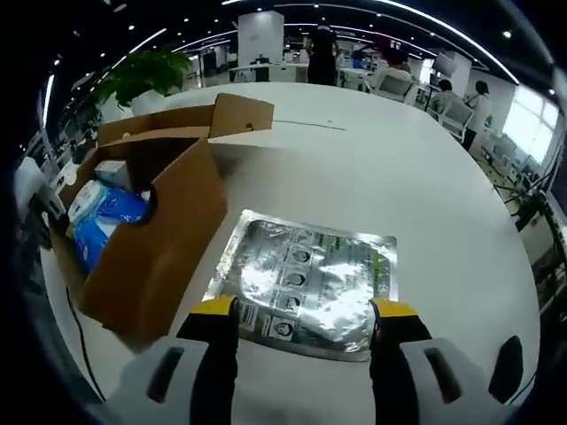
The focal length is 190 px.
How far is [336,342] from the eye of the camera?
4.45 inches

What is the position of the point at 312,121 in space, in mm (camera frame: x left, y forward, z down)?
(-29, 366, -205)

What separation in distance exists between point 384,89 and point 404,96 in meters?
0.280

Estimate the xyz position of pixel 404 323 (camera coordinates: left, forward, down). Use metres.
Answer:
(-0.053, 0.071, 0.054)

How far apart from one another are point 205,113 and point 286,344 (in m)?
0.339

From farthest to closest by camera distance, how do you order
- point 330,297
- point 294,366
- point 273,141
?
point 273,141
point 330,297
point 294,366

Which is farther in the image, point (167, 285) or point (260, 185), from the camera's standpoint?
point (260, 185)

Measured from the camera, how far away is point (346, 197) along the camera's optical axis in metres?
0.213

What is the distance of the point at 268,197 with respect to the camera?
0.681 ft

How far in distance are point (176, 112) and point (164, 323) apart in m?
0.351

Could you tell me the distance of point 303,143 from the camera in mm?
294

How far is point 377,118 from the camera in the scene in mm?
437

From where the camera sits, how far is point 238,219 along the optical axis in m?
0.184

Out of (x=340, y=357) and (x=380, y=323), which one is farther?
(x=340, y=357)

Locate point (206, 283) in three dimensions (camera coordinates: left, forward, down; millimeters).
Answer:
(78, 137, 57)

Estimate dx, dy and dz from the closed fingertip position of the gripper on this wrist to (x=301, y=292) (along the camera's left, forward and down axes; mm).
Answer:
(9, 11, 5)

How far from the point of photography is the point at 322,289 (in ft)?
0.464

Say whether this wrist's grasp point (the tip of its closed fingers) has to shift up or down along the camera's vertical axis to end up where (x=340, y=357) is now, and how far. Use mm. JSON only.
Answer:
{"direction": "down", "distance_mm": 47}

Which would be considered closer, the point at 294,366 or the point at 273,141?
the point at 294,366

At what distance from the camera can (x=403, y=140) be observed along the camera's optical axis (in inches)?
13.84

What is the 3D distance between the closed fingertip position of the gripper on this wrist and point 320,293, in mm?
14

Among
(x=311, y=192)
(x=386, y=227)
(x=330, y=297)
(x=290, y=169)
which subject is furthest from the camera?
(x=290, y=169)

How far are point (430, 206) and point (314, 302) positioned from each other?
20.3 centimetres

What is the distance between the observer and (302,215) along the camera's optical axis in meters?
0.191

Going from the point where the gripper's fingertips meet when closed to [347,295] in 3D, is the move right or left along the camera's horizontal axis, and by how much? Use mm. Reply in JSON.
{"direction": "right", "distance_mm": 28}

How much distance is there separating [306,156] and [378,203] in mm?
125

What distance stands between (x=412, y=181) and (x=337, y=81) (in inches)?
107.71
